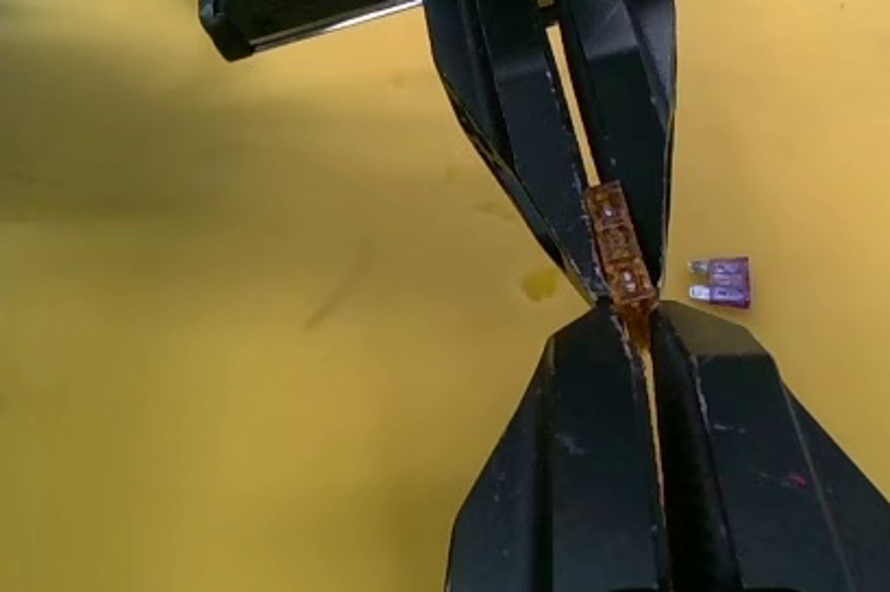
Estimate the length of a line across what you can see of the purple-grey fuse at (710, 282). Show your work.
Actual size ≈ 1.8 cm
Opposite edges: (690, 282), (749, 282)
Apparent size = 749 - 690 = 59 px
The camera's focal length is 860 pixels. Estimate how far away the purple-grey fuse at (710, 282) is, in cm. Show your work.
Depth = focal length * actual size / apparent size = 860 * 1.8 / 59 = 26.2 cm
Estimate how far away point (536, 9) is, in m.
0.131
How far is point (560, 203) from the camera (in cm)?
12.1
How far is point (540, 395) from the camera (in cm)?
8.0
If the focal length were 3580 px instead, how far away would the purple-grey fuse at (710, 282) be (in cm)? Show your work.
Depth = focal length * actual size / apparent size = 3580 * 1.8 / 59 = 109.2 cm
